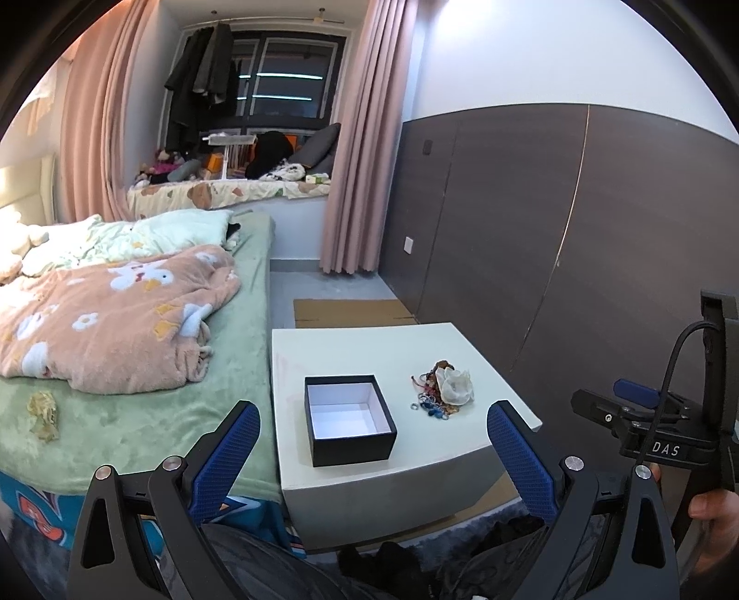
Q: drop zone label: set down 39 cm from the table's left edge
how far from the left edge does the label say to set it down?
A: 39 cm
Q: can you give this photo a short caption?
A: a bedroom seen from behind a gripper's blue-padded jaws, with an open box and a small tangled pile on a white table next to a bed.
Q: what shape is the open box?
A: it's a square-ish box with straight sides and an open top.
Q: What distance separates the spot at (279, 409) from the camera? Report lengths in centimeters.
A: about 39.3cm
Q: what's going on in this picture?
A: a gripper with blue pads is in front of a white table holding an open black box and a little pile of colorful bands or strings, with a bed, pink curtains and a window behind.
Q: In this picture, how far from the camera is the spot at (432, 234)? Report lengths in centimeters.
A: about 140.7cm
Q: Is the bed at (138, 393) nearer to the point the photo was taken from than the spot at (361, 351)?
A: yes
